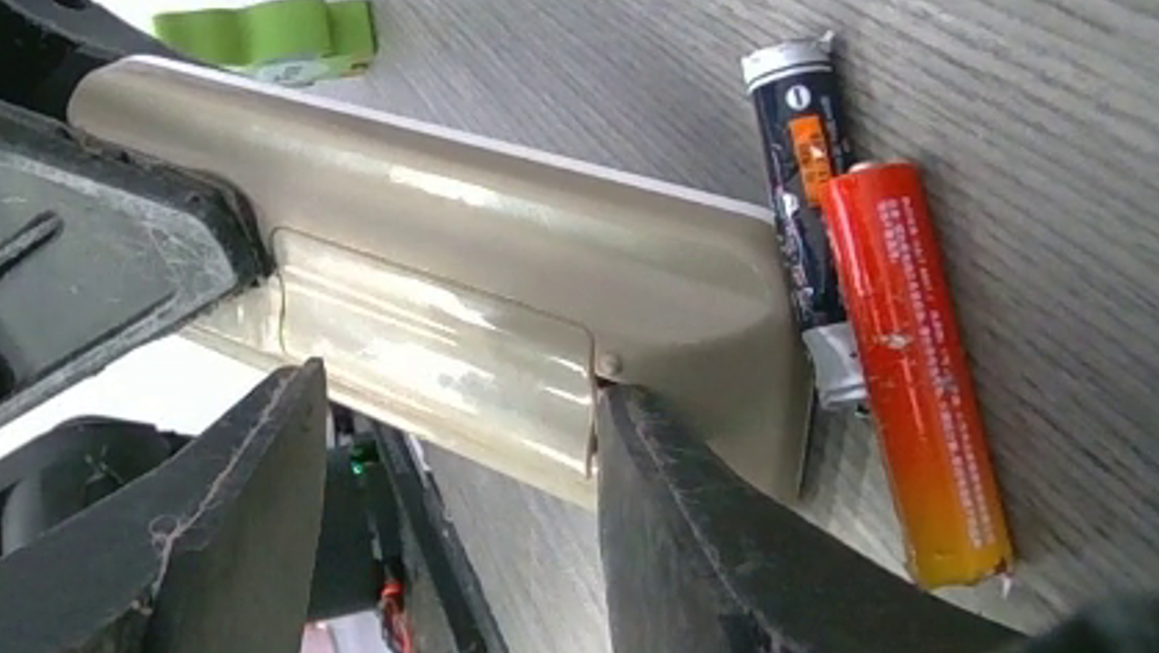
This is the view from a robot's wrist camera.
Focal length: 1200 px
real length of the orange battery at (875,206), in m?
0.042 m
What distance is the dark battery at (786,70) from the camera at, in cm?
13.6 cm
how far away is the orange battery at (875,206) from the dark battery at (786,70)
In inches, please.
0.8 in
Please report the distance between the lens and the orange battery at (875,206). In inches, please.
4.8 in
